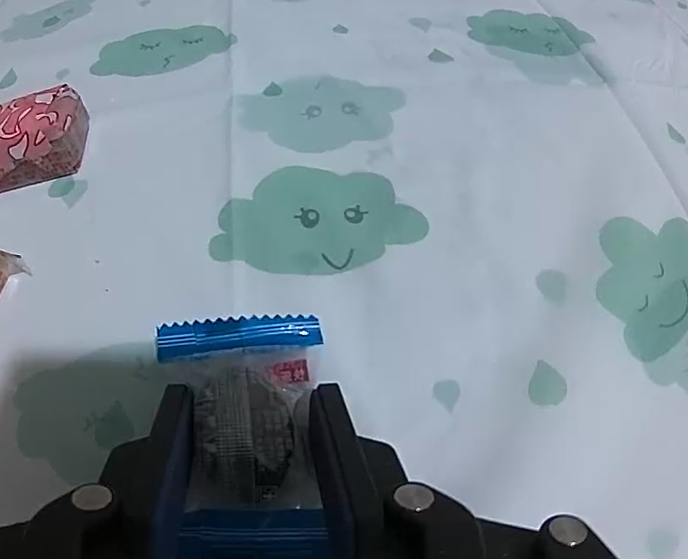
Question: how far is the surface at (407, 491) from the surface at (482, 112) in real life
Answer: I get 15.8 centimetres.

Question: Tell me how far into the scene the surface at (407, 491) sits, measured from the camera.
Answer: Maybe 8.1 centimetres.

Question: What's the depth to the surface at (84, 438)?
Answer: I'd say 12.2 centimetres.

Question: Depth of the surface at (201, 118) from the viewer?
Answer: Somewhere near 19.0 centimetres.

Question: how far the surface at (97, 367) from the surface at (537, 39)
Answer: About 24.2 centimetres.

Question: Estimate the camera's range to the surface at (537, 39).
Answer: I'd say 22.8 centimetres.

